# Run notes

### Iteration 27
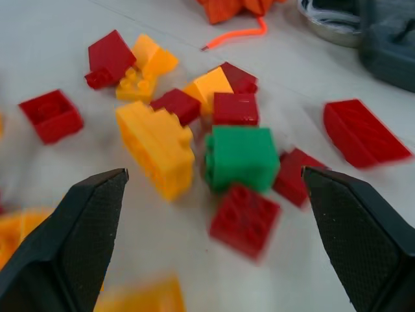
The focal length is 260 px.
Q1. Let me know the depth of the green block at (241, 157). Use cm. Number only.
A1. 15.5

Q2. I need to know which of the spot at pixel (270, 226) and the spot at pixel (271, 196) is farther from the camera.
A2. spot at pixel (271, 196)

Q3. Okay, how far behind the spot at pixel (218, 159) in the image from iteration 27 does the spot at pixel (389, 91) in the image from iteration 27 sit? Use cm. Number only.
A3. 10.5


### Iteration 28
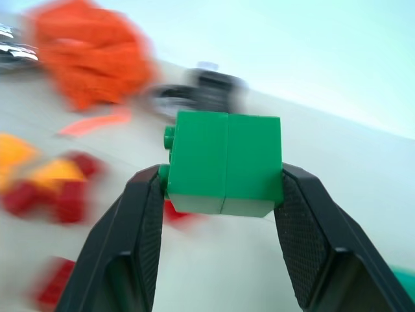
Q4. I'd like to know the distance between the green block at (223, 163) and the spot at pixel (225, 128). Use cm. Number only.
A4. 1.4

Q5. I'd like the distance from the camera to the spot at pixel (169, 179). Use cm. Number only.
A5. 8.9

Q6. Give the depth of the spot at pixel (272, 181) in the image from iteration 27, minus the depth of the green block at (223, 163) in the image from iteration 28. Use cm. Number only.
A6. 7.4

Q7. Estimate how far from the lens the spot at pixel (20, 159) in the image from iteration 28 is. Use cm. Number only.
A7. 29.6

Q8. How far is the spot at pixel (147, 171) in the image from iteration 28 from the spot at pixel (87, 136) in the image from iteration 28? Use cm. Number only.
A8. 32.7

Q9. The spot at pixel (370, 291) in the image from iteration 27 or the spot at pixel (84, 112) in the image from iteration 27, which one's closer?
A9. spot at pixel (370, 291) in the image from iteration 27

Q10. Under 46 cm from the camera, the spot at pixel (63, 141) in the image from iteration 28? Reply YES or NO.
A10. YES.

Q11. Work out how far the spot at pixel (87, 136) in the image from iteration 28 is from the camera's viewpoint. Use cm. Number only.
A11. 37.6

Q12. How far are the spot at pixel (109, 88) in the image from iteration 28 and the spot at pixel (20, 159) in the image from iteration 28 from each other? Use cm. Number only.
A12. 17.2

